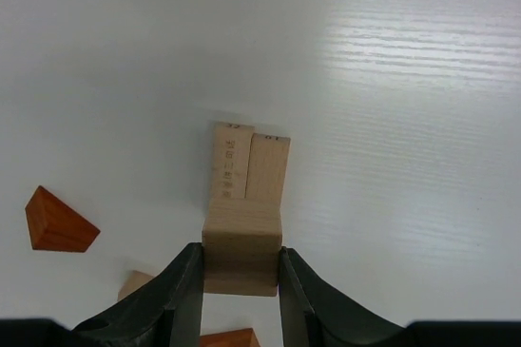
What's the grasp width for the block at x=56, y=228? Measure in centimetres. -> Looks like 3.7 cm.
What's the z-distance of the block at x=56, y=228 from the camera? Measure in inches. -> About 10.8 in from the camera.
